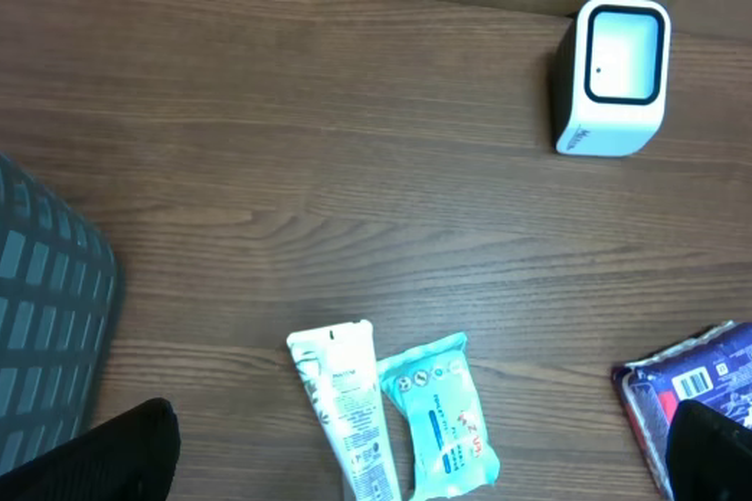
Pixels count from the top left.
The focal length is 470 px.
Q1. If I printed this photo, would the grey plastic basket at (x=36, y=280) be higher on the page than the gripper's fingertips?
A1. Yep

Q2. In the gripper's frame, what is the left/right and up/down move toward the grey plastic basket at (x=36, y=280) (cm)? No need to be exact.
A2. Left: 22 cm, then down: 6 cm

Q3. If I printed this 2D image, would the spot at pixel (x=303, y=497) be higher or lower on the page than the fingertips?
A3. Lower

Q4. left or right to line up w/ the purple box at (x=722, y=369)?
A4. Right

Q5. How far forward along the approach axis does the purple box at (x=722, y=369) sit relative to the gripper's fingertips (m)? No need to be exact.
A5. 0.24 m

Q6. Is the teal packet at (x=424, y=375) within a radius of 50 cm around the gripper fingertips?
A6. Yep

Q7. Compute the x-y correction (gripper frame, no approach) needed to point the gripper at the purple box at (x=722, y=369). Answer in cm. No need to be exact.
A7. Right: 25 cm, then down: 18 cm

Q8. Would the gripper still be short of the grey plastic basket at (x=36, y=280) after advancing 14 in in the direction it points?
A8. Nope

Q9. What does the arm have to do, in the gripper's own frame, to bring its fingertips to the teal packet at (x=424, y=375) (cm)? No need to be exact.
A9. Right: 1 cm, then down: 19 cm, then forward: 24 cm

